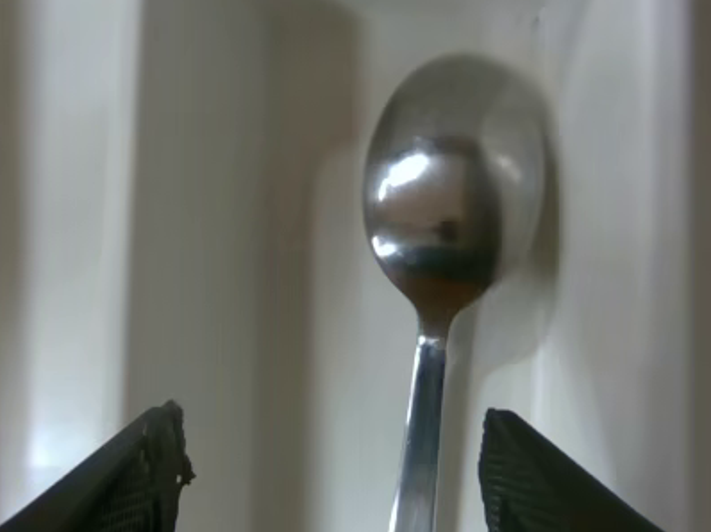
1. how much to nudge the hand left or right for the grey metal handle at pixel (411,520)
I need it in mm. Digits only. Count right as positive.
+23
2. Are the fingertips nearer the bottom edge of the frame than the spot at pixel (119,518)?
no
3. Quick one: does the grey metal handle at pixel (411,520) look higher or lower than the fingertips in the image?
lower
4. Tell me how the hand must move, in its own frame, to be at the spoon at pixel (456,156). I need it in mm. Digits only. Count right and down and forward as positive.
+31, -29, +62
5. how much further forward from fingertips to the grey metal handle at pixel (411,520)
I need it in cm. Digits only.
3.4
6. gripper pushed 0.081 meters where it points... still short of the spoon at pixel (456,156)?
no
